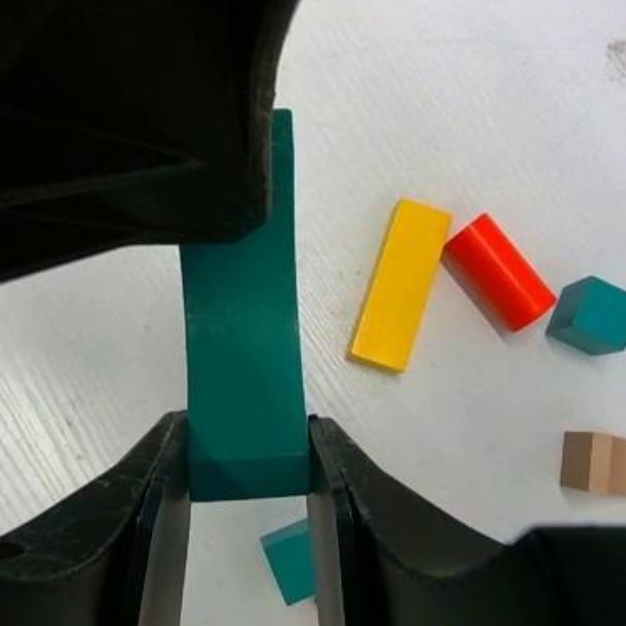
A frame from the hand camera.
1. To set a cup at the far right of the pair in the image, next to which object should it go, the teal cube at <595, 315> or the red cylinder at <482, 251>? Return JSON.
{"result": "the teal cube"}
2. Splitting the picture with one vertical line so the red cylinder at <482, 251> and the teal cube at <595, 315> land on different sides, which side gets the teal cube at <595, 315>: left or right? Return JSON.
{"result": "right"}
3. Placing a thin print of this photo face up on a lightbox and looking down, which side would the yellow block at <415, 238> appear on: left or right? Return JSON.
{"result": "right"}
